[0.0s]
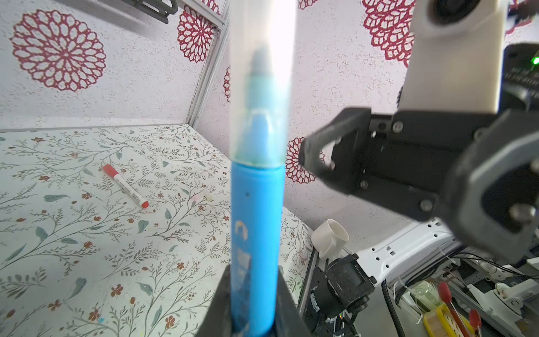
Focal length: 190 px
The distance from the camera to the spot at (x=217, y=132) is 0.88 m.
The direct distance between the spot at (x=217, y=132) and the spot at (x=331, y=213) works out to 0.59 m.
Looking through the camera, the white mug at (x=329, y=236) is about 0.58 m away.
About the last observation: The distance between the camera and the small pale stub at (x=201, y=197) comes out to 0.55 m.
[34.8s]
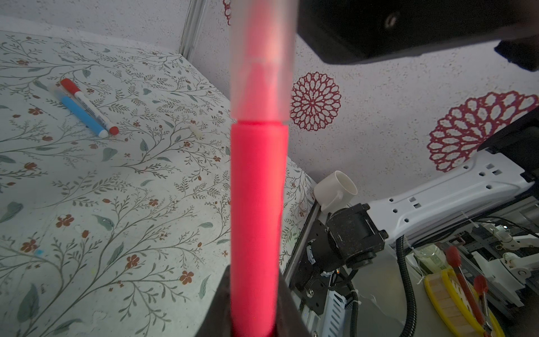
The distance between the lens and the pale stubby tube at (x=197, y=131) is 0.49 m.
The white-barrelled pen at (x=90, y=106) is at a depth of 0.35 m.
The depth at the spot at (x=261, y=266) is 0.06 m.
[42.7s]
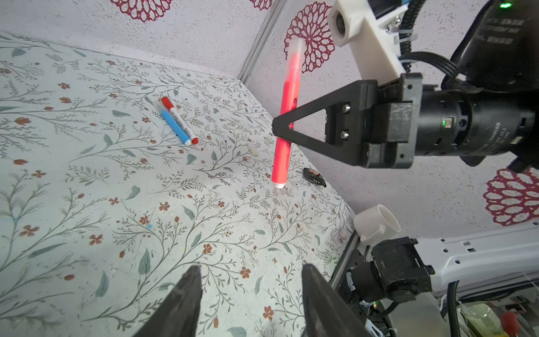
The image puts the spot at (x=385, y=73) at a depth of 0.16 m.
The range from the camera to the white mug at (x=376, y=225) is 0.51 m.
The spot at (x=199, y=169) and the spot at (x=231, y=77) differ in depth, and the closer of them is the spot at (x=199, y=169).
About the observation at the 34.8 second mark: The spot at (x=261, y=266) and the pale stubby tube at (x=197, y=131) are 0.47 m apart.
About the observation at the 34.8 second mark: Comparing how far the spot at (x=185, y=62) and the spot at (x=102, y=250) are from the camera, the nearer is the spot at (x=102, y=250).
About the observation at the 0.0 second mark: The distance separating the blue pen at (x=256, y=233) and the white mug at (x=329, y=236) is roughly 0.60 m.
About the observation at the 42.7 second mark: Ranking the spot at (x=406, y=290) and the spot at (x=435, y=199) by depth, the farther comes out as the spot at (x=435, y=199).
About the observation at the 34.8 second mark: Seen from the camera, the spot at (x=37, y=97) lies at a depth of 0.33 m.
